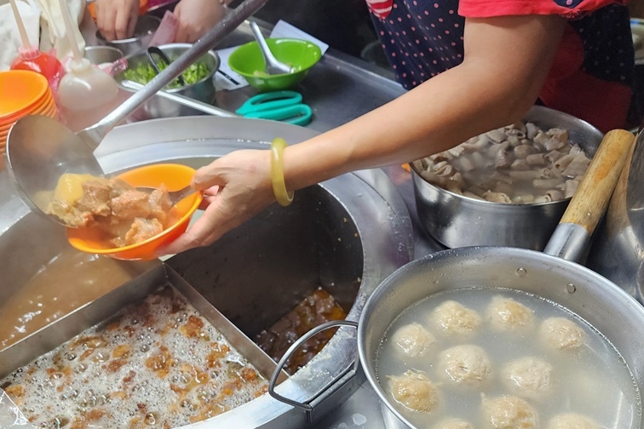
- How long is the metal bowl of intestine at pixel x=504, y=182 from one end to the other, in cm? Roughly is fine. Don't use digits.
- Twenty-one centimetres
- Could you tell me how far apart the pot of fish ball at pixel x=496, y=391 and the metal bowl of intestine at pixel x=504, y=182 really are, in cm? Roughly is fine. Don't use digits.
- Twenty-six centimetres
- which is deeper the pot of fish ball at pixel x=496, y=391 or the long handled ladle at pixel x=76, y=149
- The long handled ladle
